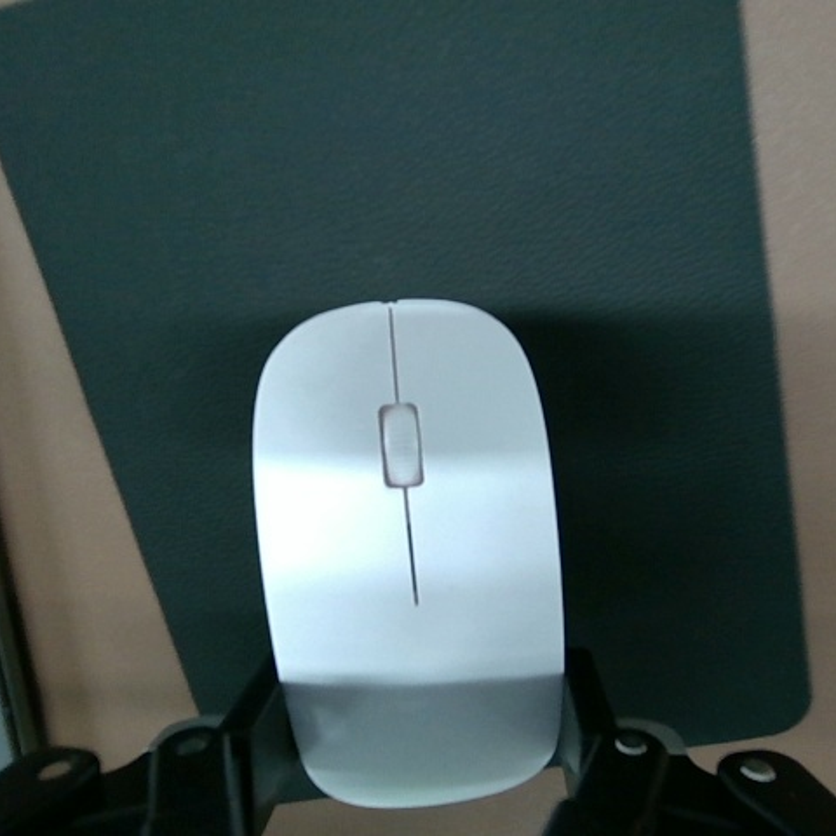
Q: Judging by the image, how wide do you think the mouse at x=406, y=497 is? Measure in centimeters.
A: 5.4 cm
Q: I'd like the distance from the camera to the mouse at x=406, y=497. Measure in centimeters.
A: 12.1 cm
